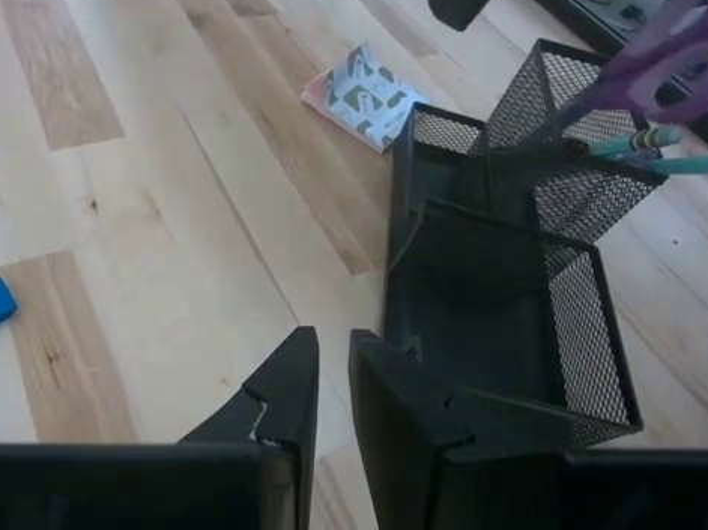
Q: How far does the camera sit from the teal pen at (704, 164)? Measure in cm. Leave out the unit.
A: 19.8
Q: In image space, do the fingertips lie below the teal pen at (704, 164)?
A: yes
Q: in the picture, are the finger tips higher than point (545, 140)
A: no
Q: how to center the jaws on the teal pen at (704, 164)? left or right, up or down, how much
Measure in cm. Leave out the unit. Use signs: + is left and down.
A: [-16.0, -2.4]
